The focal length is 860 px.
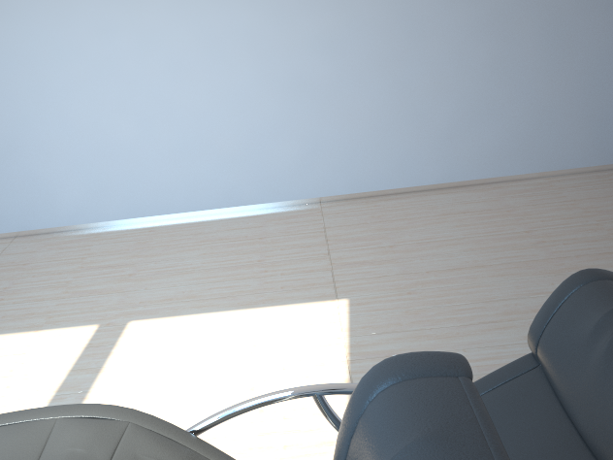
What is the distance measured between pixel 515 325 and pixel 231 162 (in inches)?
113

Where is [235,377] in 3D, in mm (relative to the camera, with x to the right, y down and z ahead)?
(-333, 681, 4007)

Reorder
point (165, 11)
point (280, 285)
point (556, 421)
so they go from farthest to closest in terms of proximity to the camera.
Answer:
point (165, 11), point (280, 285), point (556, 421)

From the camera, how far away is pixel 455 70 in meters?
6.29

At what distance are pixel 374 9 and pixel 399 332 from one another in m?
2.77

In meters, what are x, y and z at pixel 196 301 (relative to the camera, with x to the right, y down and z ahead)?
(-0.63, 0.41, 4.93)

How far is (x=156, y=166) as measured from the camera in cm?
643

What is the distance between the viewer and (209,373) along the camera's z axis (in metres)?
4.07

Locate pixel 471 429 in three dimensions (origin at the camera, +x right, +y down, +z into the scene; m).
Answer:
(0.21, 0.25, 1.13)

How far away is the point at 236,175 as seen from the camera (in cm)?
647

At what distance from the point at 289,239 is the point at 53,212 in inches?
77.7

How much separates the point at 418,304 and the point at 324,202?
210 cm

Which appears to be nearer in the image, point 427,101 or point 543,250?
point 543,250

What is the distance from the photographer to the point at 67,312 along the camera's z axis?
16.3 ft

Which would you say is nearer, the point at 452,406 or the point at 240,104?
the point at 452,406

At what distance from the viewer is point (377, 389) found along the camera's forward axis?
1.28m

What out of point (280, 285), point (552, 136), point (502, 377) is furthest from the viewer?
point (552, 136)

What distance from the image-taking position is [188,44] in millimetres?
6151

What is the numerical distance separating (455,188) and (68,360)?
3.32 meters

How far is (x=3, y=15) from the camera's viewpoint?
19.8ft

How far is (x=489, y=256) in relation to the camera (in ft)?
16.8

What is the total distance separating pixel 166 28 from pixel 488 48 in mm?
2316
